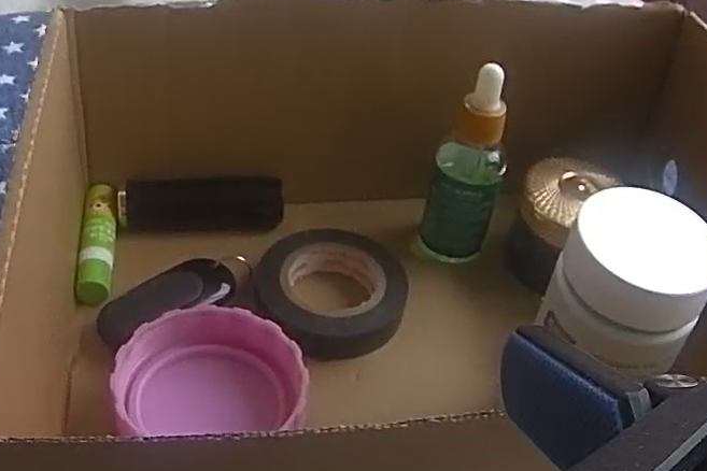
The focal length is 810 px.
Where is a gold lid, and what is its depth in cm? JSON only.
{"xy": [561, 182], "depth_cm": 35.0}
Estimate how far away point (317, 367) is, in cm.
31.7
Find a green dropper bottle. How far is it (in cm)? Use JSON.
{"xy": [470, 162], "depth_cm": 34.4}
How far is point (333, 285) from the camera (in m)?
0.354
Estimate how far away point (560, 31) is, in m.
0.359
